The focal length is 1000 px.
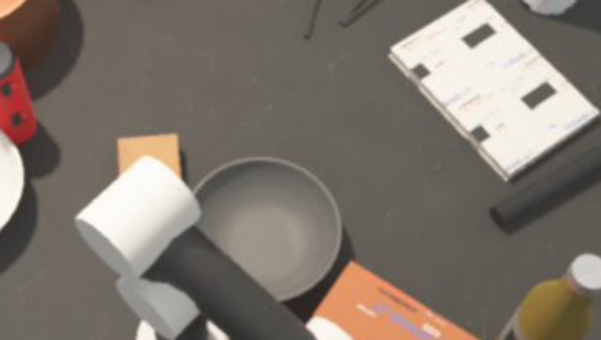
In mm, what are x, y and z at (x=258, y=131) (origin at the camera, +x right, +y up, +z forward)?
(-48, 43, 1133)

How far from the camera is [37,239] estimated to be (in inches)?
41.46

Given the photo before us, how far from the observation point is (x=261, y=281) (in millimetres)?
1041

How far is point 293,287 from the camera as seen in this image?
1.024 m

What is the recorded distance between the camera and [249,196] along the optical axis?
42.58 inches

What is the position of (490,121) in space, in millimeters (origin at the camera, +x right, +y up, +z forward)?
(215, 54, 1140)

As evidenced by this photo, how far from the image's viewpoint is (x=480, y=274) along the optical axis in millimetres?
1066

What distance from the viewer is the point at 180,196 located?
2.551ft

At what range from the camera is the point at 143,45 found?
46.50 inches

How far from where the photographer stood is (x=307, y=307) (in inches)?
40.78

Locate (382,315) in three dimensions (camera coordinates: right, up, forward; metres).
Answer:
(0.079, -0.140, 0.968)

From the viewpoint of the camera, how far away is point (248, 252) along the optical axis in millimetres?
1057
